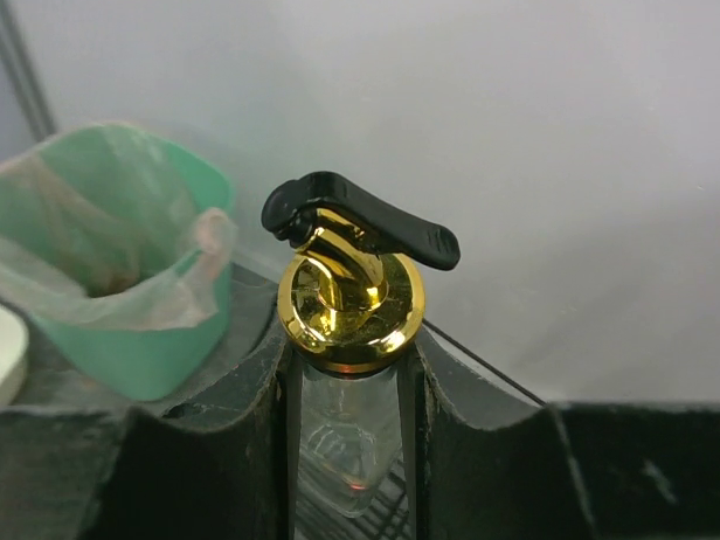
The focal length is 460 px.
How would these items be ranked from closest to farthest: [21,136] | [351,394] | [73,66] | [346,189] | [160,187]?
[346,189] < [351,394] < [160,187] < [73,66] < [21,136]

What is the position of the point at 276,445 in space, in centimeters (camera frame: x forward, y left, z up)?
(9.6, 1.8, -3.7)

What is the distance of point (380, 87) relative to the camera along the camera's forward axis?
0.477m

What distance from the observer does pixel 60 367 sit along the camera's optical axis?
0.592 metres

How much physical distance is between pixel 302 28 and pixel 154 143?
0.681 feet

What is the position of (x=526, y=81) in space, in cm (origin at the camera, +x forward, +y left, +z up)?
(41.6, -15.3, 17.3)

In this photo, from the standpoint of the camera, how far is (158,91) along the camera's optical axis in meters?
0.605

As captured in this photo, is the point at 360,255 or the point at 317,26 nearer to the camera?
the point at 360,255

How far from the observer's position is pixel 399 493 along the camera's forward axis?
548mm

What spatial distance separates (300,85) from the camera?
51.4cm

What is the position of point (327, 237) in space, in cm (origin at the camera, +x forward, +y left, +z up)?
(8.7, 0.6, 0.6)

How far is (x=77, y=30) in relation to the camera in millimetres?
588

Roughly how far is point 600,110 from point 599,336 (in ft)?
1.010

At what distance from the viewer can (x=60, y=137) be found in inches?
19.01

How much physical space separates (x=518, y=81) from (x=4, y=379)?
0.622 m

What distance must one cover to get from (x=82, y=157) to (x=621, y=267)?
61.6 cm

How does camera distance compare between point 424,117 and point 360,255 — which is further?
point 424,117

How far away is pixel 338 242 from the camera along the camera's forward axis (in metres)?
0.088

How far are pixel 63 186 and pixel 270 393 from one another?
20.62 inches

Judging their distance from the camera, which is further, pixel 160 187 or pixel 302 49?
pixel 160 187

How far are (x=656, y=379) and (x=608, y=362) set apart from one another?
6.2 cm

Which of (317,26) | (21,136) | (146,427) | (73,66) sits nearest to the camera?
(146,427)

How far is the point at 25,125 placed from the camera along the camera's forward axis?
2.326ft
